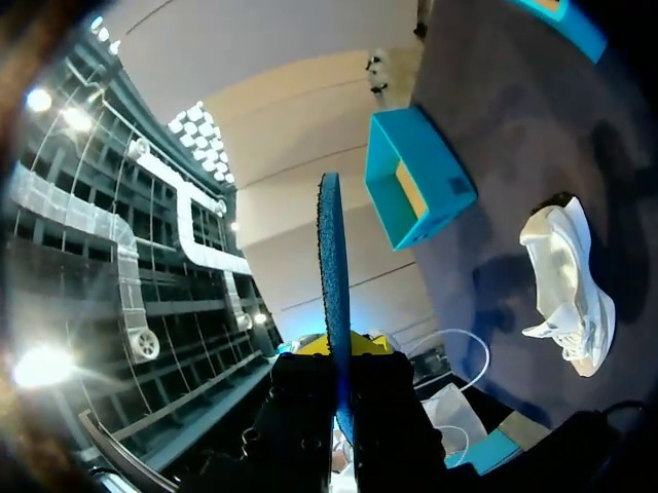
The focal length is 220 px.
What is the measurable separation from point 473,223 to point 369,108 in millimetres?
2188

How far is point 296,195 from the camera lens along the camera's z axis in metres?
1.909

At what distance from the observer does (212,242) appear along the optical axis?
19.973 feet

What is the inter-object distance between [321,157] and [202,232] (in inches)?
215.10

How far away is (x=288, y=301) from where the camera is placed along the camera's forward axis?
1.950m

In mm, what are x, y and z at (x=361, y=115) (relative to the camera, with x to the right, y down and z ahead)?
(195, -1506, 2030)

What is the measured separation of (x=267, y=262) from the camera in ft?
5.920

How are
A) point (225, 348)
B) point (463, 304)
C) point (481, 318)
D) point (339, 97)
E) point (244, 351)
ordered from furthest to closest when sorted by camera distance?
point (244, 351) > point (225, 348) > point (339, 97) > point (463, 304) > point (481, 318)

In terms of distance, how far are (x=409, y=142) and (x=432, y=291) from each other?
0.659m

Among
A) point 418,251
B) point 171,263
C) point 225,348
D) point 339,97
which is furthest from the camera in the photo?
point 225,348

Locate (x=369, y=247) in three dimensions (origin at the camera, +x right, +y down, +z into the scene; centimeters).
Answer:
(23.1, -5.1, 191.4)

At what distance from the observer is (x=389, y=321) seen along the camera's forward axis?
1.905 meters

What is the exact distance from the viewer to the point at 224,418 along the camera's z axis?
3.960 metres

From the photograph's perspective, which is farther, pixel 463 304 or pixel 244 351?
pixel 244 351

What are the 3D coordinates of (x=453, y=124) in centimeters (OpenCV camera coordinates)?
(24.9, -29.0, 38.1)

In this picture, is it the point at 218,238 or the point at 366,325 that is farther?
the point at 218,238

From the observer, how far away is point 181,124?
3.693 metres

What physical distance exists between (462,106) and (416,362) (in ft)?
7.517

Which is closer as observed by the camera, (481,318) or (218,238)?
(481,318)

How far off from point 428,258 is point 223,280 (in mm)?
6735

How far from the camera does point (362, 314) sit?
1943mm

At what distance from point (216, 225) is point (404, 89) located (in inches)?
270.71

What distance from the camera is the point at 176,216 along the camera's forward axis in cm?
438.8
